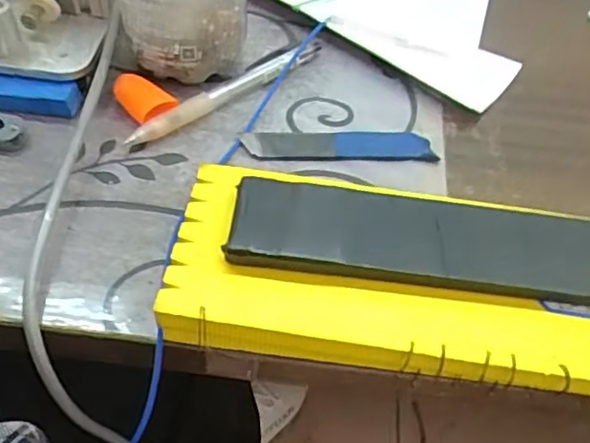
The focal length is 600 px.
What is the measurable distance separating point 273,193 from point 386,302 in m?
0.066

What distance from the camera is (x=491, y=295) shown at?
238 millimetres

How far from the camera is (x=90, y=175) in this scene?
0.300 meters

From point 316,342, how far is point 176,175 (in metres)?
0.122

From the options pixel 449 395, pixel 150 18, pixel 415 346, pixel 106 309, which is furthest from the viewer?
pixel 449 395

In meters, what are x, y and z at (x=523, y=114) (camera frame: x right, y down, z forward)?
(0.129, -0.060, 0.339)

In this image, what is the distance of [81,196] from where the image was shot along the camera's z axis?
0.290 m

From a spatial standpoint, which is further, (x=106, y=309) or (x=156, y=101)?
(x=156, y=101)

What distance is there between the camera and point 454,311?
233 millimetres

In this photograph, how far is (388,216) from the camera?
0.854 feet

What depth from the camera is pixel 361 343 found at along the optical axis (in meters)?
0.224

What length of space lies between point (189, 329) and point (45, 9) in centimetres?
20.8

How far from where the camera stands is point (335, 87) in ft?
1.127

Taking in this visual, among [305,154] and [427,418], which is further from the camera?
[427,418]

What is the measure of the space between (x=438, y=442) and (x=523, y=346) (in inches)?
29.27

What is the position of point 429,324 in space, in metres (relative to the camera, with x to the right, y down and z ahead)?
(0.051, 0.039, 0.229)

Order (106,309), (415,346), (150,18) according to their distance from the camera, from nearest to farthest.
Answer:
(415,346) < (106,309) < (150,18)

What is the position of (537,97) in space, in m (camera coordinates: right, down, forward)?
(0.139, -0.071, 0.345)

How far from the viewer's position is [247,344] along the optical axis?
0.237 metres

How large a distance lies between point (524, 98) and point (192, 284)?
0.741 ft

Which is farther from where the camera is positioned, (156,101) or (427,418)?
(427,418)

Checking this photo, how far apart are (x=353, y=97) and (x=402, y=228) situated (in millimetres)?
108

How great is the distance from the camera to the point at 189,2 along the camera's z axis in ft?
0.979
